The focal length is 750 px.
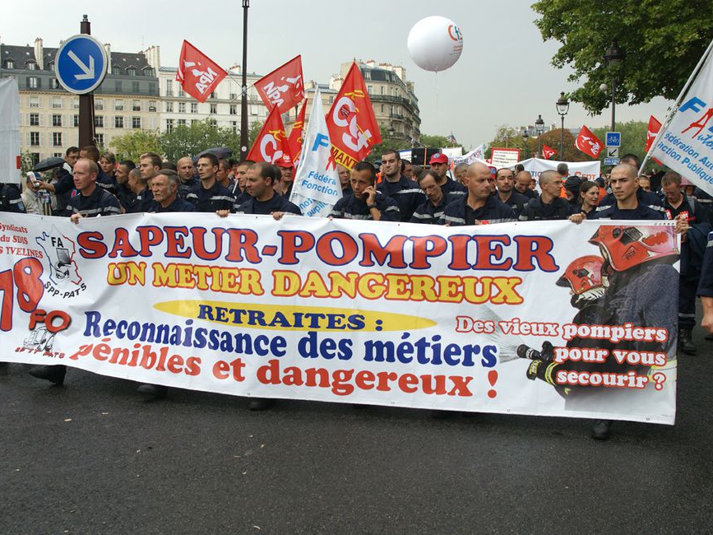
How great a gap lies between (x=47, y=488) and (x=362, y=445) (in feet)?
6.12

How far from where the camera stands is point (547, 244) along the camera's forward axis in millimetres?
5242

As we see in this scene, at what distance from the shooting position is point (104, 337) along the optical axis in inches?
234

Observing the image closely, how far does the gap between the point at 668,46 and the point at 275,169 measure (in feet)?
73.6

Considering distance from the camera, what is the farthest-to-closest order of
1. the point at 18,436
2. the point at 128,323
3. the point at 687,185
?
the point at 687,185, the point at 128,323, the point at 18,436

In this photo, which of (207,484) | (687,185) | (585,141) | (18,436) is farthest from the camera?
(585,141)

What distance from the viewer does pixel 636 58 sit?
88.7ft

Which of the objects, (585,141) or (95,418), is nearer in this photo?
(95,418)

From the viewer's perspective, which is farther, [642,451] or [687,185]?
[687,185]

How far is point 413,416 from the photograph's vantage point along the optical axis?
545 centimetres

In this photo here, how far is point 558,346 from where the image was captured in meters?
5.14

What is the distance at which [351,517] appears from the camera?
374 centimetres

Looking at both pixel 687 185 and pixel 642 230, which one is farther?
pixel 687 185

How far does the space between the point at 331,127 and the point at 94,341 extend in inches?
158

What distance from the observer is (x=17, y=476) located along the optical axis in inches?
166

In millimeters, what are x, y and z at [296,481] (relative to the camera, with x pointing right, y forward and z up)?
(-334, 4163, -1190)

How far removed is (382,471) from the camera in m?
4.35

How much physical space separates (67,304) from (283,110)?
8658 millimetres

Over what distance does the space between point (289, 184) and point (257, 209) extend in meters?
4.63

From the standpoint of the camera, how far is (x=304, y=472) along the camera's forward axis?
431 centimetres

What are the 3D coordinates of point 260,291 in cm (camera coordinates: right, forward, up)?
(-72, 560, -18)

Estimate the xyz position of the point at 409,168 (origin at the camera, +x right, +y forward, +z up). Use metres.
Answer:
(0.85, 12.17, 1.61)

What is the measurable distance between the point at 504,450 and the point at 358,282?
5.12ft
